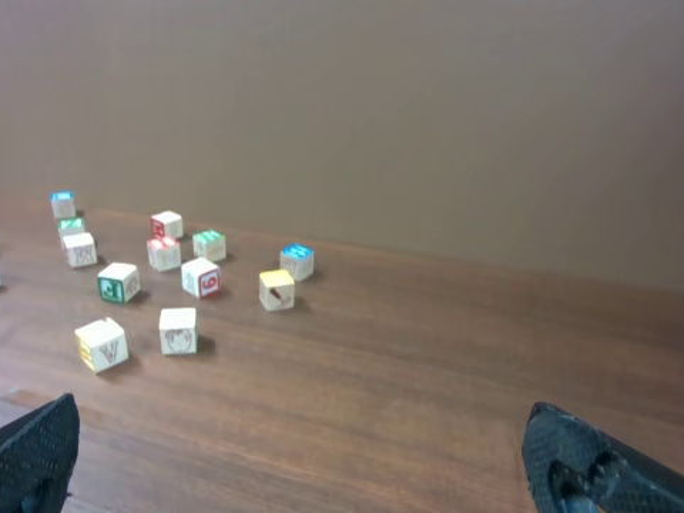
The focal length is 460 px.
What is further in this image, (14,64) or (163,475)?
(14,64)

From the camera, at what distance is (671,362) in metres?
0.460

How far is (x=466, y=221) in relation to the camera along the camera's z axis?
2.001ft

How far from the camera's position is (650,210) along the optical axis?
56.4cm

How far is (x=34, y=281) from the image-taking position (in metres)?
0.488

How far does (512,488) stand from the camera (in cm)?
31.1

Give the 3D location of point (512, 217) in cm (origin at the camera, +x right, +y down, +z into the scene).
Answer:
(21.1, -4.9, 59.7)

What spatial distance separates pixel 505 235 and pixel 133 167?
53.5cm

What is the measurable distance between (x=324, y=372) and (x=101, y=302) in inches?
9.79

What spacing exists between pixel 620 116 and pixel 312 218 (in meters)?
0.379

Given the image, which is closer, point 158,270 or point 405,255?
point 158,270

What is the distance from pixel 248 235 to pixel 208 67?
0.230m

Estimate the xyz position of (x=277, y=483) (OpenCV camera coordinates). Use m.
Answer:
(-0.042, 0.146, 0.293)

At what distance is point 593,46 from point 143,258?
0.562 meters

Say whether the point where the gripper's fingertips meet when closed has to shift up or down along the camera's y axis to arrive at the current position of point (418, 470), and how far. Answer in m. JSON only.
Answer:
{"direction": "down", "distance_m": 0.110}

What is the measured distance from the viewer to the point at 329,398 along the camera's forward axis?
37.0cm

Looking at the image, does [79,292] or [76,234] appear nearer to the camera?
[79,292]

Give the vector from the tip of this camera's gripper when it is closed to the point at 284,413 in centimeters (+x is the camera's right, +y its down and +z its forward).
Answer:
(-3.6, 8.5, 25.5)

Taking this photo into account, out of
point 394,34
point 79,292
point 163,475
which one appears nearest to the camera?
point 163,475

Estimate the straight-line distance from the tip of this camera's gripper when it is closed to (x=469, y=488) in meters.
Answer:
0.258

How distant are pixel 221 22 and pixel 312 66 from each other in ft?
0.418

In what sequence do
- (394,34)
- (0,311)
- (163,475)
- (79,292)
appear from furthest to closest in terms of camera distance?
(394,34) > (79,292) > (0,311) > (163,475)

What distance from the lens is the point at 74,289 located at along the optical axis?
48.0 centimetres

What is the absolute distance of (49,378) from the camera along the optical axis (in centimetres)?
35.6

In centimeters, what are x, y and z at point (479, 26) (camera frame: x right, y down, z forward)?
(14.9, -25.1, 51.5)

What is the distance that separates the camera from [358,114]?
1.897ft

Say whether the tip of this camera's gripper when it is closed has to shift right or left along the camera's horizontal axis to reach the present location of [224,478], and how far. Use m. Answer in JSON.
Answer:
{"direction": "left", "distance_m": 0.068}
